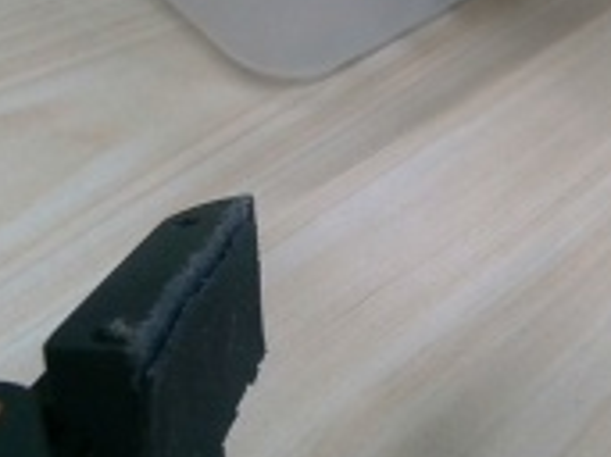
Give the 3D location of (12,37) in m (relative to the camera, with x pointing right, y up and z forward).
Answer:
(-0.077, 0.052, 0.225)

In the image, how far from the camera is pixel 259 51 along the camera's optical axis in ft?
0.69

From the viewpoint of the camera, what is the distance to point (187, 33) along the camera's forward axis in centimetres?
23.4

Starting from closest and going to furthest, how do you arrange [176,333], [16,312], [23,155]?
[176,333] < [16,312] < [23,155]

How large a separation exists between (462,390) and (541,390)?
20 millimetres

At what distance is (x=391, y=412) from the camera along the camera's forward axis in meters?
0.17

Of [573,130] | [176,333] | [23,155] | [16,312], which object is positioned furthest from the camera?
[573,130]

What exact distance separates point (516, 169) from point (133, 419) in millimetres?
171

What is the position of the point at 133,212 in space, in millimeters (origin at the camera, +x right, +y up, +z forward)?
(-40, 4, 197)

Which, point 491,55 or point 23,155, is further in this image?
point 491,55

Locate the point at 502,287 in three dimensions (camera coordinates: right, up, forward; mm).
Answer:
(51, -15, 196)

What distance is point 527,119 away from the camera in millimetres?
231

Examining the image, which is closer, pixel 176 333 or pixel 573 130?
pixel 176 333

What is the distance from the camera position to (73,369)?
0.229 feet

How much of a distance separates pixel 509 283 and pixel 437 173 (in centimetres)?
3.9

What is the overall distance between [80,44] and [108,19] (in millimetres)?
12

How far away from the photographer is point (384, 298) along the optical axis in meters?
0.19

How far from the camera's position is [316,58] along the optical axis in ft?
0.70

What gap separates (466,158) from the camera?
21.9 cm

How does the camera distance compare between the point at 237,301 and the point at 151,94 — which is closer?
the point at 237,301

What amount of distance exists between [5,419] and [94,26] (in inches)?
7.13

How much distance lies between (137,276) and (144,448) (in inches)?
0.68

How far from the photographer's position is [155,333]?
72 mm
